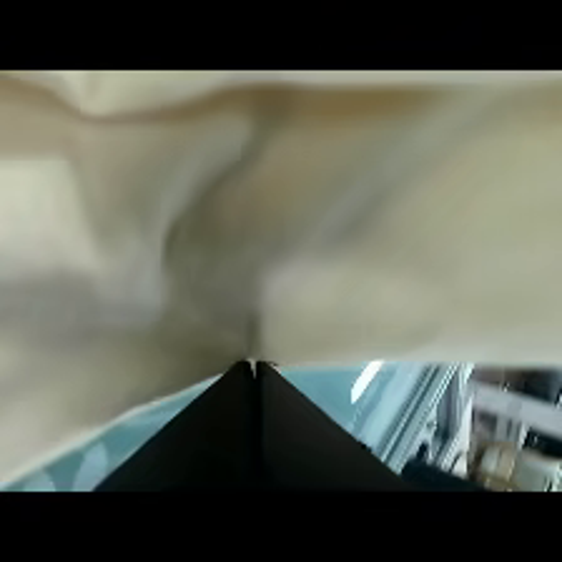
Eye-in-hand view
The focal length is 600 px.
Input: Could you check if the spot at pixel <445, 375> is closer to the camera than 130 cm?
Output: yes
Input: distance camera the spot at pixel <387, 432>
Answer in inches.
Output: 17.6 in
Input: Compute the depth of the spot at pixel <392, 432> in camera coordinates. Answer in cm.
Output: 45.7 cm
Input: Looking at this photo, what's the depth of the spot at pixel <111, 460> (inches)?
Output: 8.0 in
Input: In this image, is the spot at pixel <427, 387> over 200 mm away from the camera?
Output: yes
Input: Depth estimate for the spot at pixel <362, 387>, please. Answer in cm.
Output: 38.3 cm
